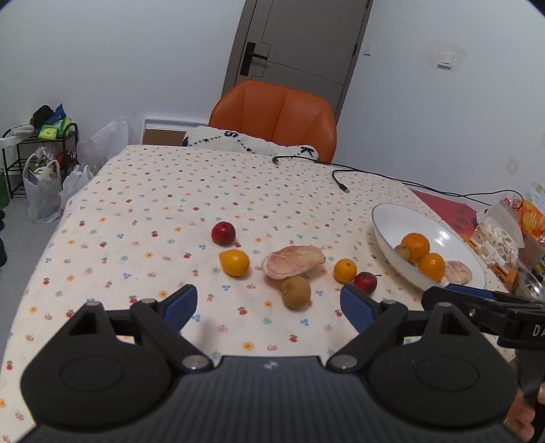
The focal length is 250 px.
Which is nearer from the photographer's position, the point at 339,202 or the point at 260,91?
the point at 339,202

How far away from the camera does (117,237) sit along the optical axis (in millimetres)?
229

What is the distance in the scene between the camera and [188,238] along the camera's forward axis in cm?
25.9

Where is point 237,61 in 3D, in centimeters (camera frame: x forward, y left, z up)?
(139.0, 22.1, 108.4)

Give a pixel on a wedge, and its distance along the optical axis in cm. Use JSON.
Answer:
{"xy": [294, 261], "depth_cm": 23.3}

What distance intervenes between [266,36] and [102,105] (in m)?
1.193

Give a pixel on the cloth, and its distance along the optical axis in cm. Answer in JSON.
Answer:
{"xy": [143, 211], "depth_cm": 27.7}

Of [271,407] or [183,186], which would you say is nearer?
[271,407]

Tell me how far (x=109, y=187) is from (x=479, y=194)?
1214 mm

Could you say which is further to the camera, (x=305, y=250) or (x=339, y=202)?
(x=339, y=202)

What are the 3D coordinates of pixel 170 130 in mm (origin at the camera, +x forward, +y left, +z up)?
(1461, 646, 632)

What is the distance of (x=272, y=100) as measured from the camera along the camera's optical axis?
0.914 metres

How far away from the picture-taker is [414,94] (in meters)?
1.094

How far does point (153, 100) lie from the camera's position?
1399 millimetres

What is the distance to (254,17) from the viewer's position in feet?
4.015

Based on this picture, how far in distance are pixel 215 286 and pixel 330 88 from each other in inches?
73.52

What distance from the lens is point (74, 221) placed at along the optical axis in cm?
22.4

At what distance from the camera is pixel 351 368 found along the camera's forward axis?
57mm

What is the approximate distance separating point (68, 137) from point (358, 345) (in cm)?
185.8
